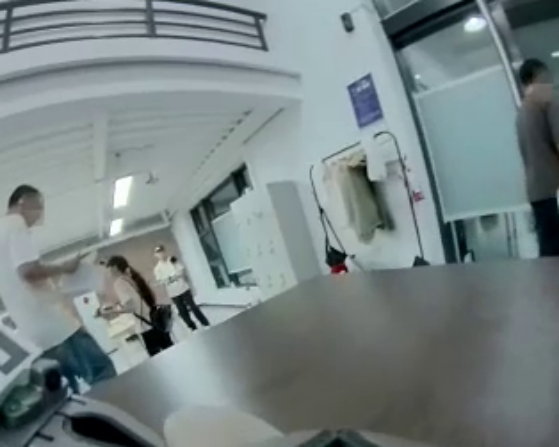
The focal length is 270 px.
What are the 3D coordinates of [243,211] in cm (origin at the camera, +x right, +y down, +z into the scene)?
(-50.7, -17.8, 390.2)

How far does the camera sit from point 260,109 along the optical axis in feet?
11.112

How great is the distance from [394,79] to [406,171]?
1008 millimetres

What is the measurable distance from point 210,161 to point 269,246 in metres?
2.401

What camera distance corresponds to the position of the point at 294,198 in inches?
138.67

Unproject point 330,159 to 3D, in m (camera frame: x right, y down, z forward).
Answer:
(0.498, -0.665, 2.794)

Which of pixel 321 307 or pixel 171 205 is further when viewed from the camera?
pixel 171 205

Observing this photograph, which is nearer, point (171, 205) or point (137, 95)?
point (137, 95)

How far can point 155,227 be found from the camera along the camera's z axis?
6981mm

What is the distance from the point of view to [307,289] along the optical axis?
2.611 ft

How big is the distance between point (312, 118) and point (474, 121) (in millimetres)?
1702

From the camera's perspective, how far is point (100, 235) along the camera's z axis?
249.11 inches

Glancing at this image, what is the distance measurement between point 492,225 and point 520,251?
0.380 meters

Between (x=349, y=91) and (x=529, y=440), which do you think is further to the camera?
(x=349, y=91)

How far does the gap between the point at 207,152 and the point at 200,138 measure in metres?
0.632

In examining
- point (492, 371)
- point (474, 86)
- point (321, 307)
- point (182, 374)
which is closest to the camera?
point (492, 371)

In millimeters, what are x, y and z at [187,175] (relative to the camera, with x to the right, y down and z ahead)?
(-1837, -998, 5647)

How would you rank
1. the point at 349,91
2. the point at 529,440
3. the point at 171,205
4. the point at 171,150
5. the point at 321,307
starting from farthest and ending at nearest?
the point at 171,205
the point at 171,150
the point at 349,91
the point at 321,307
the point at 529,440

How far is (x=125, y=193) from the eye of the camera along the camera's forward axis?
411.7 centimetres

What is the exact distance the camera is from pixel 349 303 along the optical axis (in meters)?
0.529

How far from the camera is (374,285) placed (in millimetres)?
602

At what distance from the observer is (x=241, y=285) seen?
19.055 feet

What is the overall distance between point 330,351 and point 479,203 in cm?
253.6
